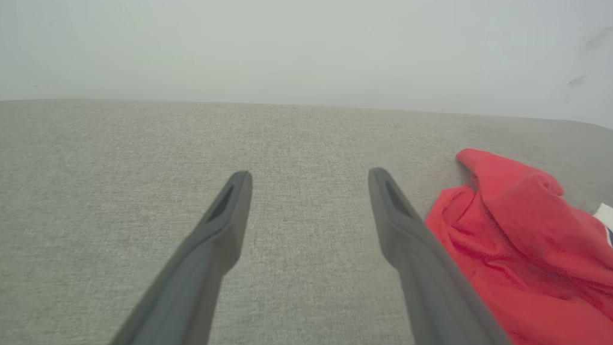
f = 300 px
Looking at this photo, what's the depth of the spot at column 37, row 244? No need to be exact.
205 mm
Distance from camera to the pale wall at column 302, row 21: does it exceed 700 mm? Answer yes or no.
no
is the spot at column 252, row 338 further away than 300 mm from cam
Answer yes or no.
no
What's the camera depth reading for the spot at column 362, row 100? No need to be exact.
594 mm
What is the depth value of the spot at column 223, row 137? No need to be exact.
319 mm
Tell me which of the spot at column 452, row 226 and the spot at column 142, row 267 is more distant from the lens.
the spot at column 452, row 226
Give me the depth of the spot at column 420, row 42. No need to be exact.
529 mm
